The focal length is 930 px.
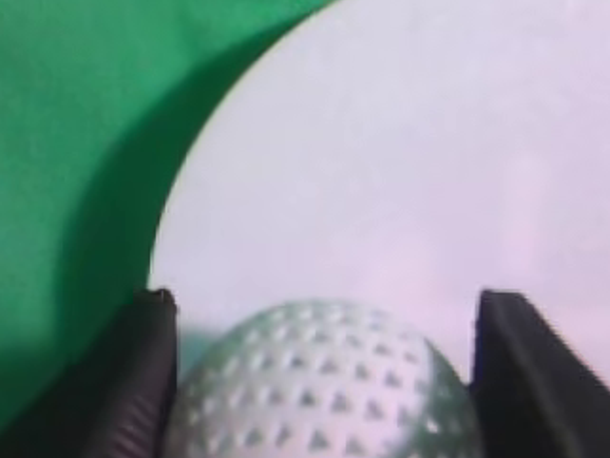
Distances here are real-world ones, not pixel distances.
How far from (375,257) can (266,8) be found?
0.050 meters

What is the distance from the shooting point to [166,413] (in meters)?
0.105

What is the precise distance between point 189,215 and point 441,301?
1.81 inches

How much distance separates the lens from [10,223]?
18.2cm

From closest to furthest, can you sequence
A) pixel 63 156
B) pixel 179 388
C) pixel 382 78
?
1. pixel 179 388
2. pixel 382 78
3. pixel 63 156

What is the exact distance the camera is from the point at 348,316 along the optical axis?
11.0 centimetres

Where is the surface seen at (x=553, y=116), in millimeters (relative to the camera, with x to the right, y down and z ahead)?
(42, -19, 156)

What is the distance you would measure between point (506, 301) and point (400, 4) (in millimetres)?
59

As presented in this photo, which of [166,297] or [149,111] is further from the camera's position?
[149,111]

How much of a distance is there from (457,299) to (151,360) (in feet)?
0.248

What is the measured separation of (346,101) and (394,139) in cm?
1.0

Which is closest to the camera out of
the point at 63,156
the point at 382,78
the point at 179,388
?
the point at 179,388

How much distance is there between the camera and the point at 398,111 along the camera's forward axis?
6.18 inches

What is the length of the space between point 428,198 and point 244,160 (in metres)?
0.032

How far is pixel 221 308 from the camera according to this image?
16.5cm

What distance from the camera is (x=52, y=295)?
183 mm

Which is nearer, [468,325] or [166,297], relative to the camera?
[166,297]

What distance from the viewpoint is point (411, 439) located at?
101mm

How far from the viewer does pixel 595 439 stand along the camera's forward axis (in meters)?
0.086

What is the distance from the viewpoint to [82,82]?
0.176 metres

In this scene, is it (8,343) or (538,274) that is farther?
(8,343)

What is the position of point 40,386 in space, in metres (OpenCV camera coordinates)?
(-0.051, 0.030, 0.185)

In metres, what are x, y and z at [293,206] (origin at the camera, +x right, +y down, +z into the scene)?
(-0.002, -0.004, 0.161)
